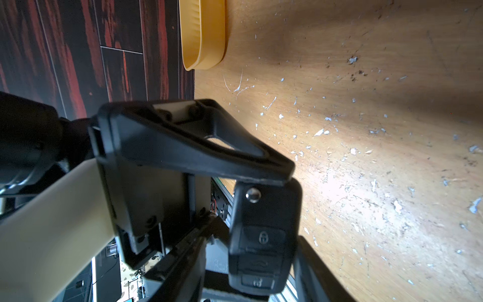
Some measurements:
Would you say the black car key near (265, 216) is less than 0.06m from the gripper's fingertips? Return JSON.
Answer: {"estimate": true}
